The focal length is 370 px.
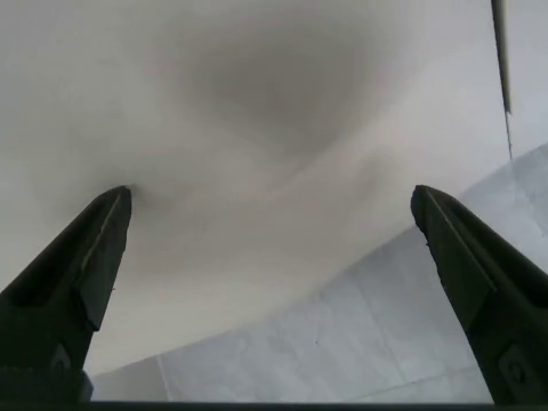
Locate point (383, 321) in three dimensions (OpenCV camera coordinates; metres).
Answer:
(0.179, 0.192, 0.632)

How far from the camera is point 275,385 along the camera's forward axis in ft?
2.43

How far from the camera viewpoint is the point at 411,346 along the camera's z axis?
603 mm

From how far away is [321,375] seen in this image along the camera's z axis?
686 millimetres

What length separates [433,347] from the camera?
58.7cm

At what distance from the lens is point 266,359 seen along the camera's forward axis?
0.75 metres

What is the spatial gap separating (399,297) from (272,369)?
300 mm

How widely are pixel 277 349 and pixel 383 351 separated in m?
0.21

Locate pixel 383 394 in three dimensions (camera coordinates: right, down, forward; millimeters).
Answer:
(177, 309, 622)

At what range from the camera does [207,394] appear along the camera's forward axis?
0.84 meters

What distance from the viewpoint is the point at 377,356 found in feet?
2.08

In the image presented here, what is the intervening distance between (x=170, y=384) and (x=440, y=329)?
2.121 feet

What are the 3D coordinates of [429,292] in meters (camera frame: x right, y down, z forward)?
(0.239, 0.135, 0.595)

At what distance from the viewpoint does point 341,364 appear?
66.5 cm

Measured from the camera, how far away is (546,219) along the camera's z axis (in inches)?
20.45

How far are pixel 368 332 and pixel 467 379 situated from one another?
15.3 cm
